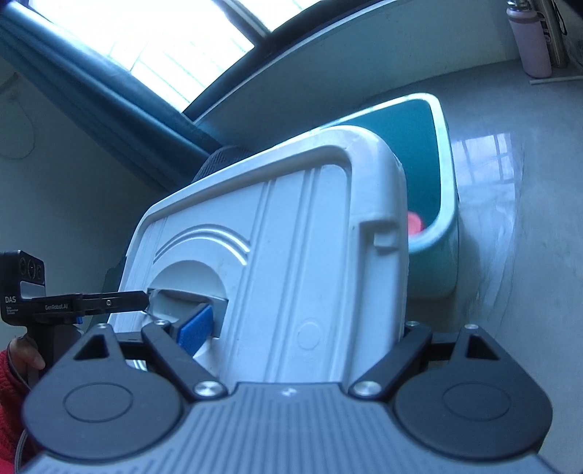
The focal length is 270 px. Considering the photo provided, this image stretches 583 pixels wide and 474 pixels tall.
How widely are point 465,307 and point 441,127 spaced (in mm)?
205

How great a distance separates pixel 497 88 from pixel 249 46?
780 mm

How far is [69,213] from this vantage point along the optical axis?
42.93 inches

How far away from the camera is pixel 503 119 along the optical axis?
0.34 m

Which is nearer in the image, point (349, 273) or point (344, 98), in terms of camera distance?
point (349, 273)

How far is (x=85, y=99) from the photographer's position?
0.71 m

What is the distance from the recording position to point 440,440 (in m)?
0.03

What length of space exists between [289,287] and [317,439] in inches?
2.59

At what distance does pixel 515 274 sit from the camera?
9.39 inches

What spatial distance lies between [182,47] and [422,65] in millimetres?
884

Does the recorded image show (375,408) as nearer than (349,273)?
Yes

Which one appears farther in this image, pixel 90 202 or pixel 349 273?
pixel 90 202

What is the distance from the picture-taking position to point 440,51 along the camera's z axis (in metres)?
0.46

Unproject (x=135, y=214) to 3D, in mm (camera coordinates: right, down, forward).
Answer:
(-858, -168, 1338)

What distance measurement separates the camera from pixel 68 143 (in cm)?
104.8

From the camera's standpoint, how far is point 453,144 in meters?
0.40

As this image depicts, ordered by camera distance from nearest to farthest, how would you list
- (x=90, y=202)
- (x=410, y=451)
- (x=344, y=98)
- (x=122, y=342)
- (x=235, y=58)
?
(x=410, y=451) → (x=122, y=342) → (x=344, y=98) → (x=235, y=58) → (x=90, y=202)

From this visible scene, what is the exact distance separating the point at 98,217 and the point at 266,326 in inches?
59.88

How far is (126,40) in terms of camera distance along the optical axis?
783 millimetres

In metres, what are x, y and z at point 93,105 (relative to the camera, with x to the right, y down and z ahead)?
(-0.755, -0.536, 0.740)

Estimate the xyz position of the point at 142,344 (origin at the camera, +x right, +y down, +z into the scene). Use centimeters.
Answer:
(-4.8, 3.3, 7.6)

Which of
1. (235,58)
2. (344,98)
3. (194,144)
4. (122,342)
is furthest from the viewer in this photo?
(194,144)

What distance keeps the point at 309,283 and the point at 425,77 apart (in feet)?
2.37
